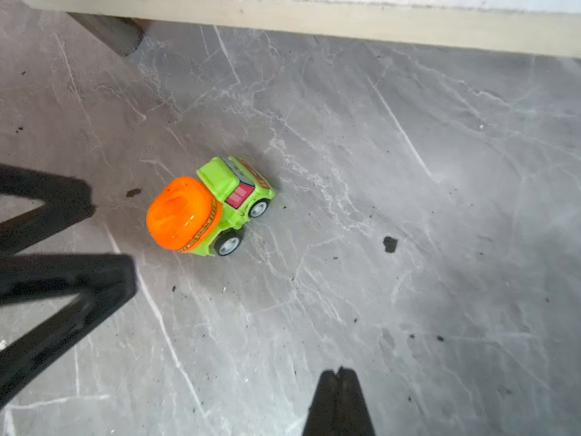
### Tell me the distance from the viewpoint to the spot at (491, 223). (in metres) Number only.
0.131

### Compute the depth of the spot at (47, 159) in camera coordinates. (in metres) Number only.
0.261

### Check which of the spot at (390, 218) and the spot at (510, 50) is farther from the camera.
spot at (390, 218)

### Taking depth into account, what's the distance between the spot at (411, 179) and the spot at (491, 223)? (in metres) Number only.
0.038

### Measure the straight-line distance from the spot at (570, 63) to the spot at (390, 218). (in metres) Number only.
0.103

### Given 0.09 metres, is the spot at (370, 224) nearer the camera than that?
no

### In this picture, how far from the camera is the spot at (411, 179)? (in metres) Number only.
0.149

